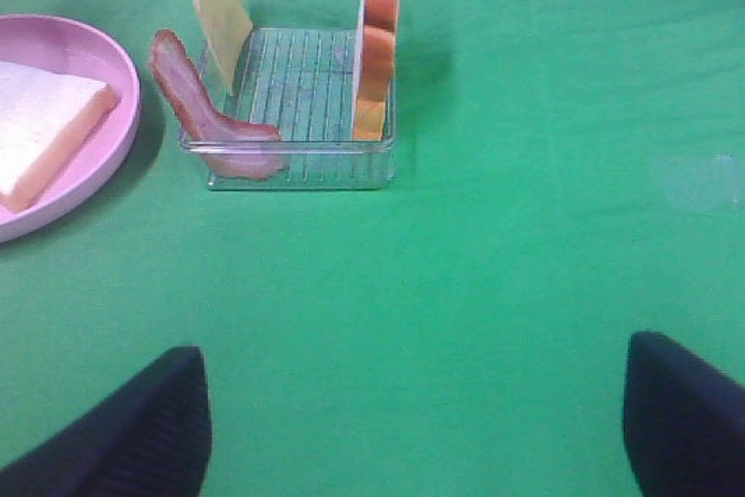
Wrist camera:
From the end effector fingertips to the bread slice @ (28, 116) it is 432 millimeters.
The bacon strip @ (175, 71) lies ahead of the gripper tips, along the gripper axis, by 325 millimeters.
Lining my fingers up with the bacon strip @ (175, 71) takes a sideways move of 134 millimeters left.
